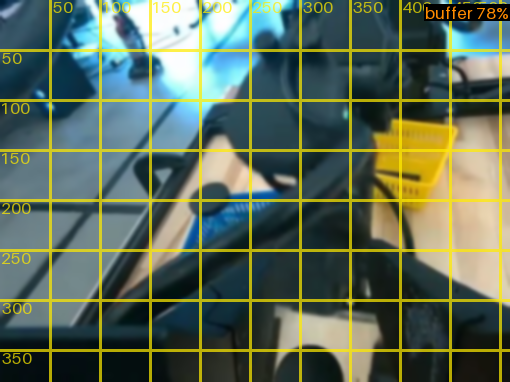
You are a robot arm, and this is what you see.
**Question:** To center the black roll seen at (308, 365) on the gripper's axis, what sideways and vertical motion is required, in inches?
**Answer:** left: 0.0, down: 5.1

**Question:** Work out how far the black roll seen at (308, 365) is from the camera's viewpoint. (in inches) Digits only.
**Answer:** 9.0

